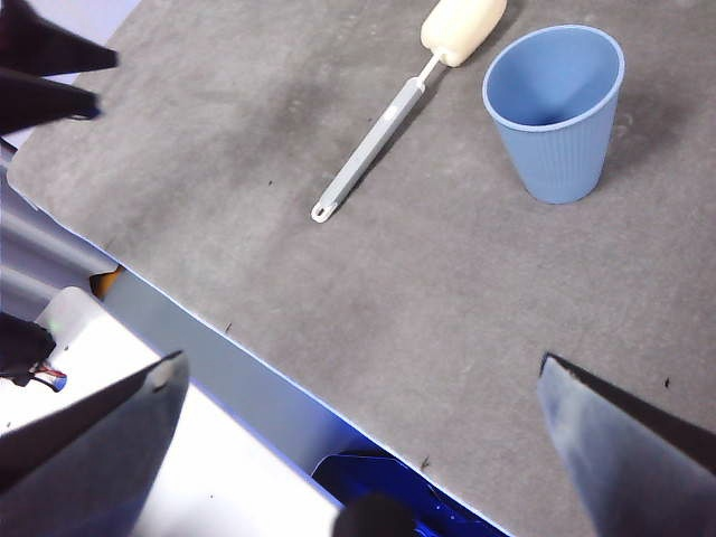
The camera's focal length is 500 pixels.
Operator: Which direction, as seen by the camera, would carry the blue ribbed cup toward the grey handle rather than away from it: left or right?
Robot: Left.
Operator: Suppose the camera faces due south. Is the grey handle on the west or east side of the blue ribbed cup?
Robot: East.
